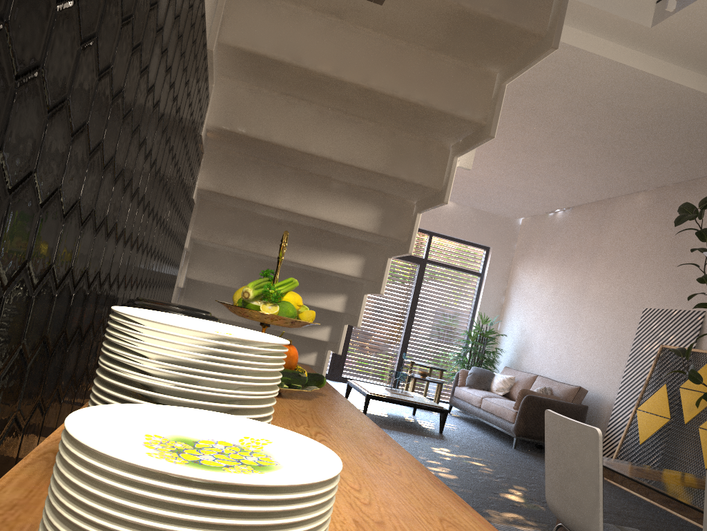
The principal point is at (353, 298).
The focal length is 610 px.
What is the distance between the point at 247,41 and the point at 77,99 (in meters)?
1.33

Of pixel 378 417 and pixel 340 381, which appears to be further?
pixel 340 381

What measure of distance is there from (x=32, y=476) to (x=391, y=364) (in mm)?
10229

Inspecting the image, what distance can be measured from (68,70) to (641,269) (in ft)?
26.4

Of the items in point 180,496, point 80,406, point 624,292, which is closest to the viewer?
point 180,496

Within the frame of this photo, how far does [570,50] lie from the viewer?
180 inches

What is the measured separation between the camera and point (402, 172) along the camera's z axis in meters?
2.19

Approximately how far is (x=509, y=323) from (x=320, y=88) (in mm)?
9199

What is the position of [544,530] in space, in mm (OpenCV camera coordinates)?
(1300, 1574, 4163)

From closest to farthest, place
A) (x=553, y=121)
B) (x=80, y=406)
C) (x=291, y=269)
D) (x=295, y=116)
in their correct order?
(x=80, y=406), (x=295, y=116), (x=291, y=269), (x=553, y=121)

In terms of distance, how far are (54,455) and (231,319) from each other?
2526 millimetres

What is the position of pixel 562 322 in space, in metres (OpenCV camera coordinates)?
(3.09, 0.34, 9.04)

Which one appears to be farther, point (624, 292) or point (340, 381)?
point (340, 381)

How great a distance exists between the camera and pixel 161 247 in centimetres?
161

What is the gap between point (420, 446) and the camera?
6231 millimetres

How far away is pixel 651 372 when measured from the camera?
22.4 feet

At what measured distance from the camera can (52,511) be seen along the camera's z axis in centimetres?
43

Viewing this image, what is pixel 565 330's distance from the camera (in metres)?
8.91

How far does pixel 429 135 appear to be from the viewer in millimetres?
2172

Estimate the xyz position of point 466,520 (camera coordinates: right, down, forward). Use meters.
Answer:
(0.15, 0.30, 0.83)

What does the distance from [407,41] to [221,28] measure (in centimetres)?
55

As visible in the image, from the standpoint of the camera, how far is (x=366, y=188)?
8.06 feet

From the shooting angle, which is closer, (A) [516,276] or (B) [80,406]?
(B) [80,406]
